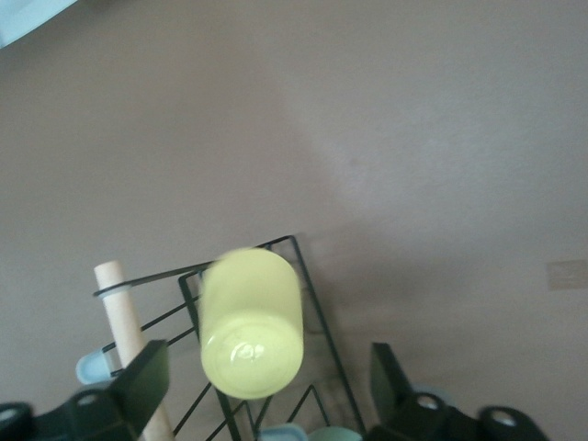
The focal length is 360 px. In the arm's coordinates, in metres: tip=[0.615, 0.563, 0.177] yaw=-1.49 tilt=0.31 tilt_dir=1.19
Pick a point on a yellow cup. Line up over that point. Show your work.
Yellow cup: pixel (253, 322)
Where the gripper would land: (272, 351)
Error right in the image ≈ -0.007 m
Error up in the image ≈ 0.015 m
Image right, in the arm's axes = (cos(yaw), sin(yaw)) = (cos(-1.49), sin(-1.49)) = (0.081, -0.997)
Image up, in the arm's axes = (-sin(yaw), cos(yaw)) = (0.997, 0.081)
Move = error right * image right + error up * image up = -0.007 * (0.081, -0.997) + 0.015 * (0.997, 0.081) = (0.014, 0.008) m
Goal = tip + move = (0.615, 0.563) + (0.014, 0.008) = (0.629, 0.571) m
Length of the move = sqrt(0.014^2 + 0.008^2) = 0.016 m
Already lined up (within 0.02 m)? 0.016 < 0.02, so yes
